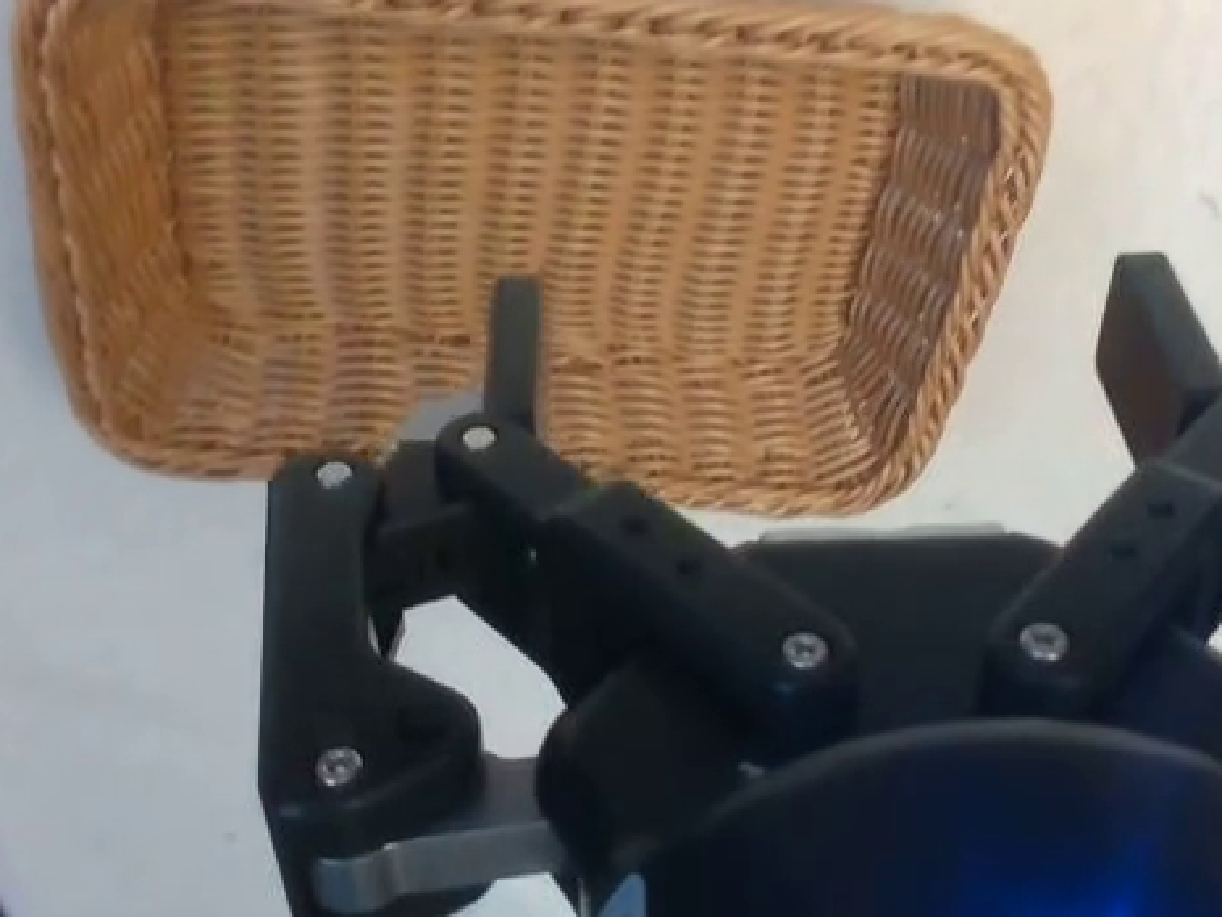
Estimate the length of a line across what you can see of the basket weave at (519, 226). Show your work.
Actual size ≈ 29.7 cm
Opposite edges: (31, 193), (1007, 259)
Size in pixels = √((1007 − 31)² + (259 − 193)²) = 978 px
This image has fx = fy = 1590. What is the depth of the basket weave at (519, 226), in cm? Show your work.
Distance from the camera = focal length × actual size ÷ size in pixels = 1590 × 29.7 ÷ 978 = 48.3 cm
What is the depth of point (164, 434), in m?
0.55
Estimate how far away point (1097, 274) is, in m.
0.59
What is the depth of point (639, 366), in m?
0.59
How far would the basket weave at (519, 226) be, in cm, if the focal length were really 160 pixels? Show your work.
Distance from the camera = focal length × actual size ÷ size in pixels = 160 × 29.7 ÷ 978 = 4.9 cm
